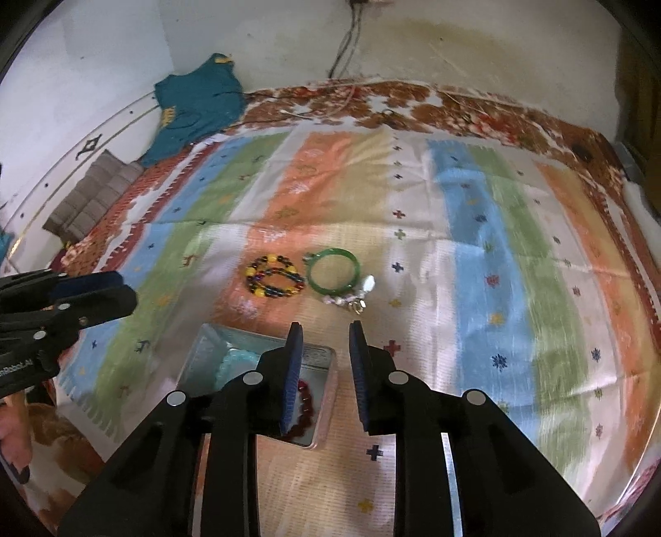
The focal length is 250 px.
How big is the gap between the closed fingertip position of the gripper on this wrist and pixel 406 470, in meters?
0.087

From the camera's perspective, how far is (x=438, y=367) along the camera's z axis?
241 mm

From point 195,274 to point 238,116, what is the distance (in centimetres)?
73.0

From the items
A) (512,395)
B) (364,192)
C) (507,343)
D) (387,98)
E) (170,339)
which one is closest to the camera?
(512,395)

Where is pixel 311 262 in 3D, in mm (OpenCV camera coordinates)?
(-26, -11, 356)

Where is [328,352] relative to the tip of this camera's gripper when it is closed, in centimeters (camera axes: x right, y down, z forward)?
(-0.3, 3.4, 8.2)

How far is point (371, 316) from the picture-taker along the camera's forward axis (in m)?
0.295

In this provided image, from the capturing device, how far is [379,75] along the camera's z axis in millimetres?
753

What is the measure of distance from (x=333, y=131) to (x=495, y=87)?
0.698m

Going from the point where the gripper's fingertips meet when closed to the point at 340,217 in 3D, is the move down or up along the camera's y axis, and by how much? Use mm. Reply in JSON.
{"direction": "up", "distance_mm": 120}

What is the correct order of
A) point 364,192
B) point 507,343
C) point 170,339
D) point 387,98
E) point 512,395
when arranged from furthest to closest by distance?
point 387,98 → point 364,192 → point 170,339 → point 507,343 → point 512,395

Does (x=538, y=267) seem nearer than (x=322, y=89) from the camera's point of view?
Yes

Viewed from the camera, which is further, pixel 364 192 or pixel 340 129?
pixel 340 129

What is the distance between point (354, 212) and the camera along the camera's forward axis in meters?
0.405

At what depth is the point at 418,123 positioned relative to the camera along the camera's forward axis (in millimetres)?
629

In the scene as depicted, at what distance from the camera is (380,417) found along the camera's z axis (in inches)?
2.66

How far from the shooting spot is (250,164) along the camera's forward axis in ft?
1.801

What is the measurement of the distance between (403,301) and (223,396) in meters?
0.261

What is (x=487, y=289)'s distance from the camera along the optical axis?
0.296 m

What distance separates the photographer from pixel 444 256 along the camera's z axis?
330 millimetres

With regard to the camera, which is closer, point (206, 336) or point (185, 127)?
point (206, 336)

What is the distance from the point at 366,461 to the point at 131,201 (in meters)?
0.817

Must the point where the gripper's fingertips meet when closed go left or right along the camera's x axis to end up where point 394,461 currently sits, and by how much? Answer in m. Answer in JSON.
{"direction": "right", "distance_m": 0.058}

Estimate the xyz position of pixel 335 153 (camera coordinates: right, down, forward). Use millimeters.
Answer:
(12, -265, 537)

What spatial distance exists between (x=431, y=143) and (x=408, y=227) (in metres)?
0.336

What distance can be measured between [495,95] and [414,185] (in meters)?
0.726

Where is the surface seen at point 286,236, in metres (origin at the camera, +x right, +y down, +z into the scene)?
(-0.065, -0.051, 0.378)
